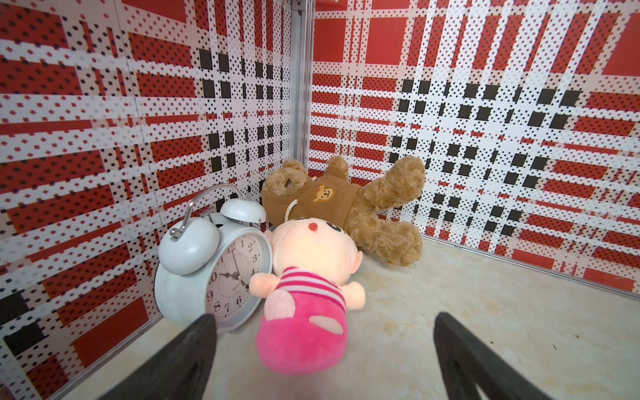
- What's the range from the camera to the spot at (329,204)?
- About 39.2cm.
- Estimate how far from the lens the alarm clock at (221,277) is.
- Its depth is about 22.6cm.
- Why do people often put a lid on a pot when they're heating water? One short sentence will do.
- A lid traps heat, so the water boils faster.
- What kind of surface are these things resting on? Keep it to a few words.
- A pale beige, smooth flat surface
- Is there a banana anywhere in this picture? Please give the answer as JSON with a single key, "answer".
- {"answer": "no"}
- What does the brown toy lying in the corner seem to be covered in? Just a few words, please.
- Fluffy plush fabric
